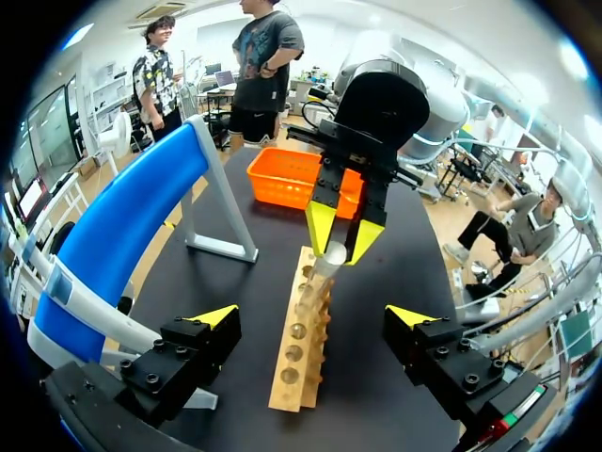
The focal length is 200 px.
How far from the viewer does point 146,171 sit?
131 millimetres

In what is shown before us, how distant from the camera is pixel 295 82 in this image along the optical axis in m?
2.920

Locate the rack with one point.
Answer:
(301,348)

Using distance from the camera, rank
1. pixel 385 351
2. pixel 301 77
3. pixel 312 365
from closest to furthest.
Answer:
1. pixel 312 365
2. pixel 385 351
3. pixel 301 77

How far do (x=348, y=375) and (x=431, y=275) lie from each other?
0.315m

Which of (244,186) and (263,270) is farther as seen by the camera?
(244,186)

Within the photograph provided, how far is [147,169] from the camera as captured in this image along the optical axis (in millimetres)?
132

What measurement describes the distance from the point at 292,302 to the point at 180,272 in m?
0.250

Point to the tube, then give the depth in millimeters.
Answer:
(325,269), 153 millimeters

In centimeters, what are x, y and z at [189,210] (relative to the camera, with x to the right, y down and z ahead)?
(-21.7, -4.5, 31.2)

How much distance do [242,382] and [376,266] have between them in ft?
1.158

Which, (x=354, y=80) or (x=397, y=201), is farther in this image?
(x=397, y=201)

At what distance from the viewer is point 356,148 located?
0.156m

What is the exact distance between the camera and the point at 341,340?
30.8 centimetres

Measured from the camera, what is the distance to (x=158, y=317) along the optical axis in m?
0.266

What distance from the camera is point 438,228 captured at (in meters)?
1.799

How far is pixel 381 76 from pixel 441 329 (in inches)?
5.85

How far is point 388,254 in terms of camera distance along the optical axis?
44.9 centimetres

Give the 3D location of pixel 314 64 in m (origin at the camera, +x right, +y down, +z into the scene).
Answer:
(0.092, -3.568, 3.030)
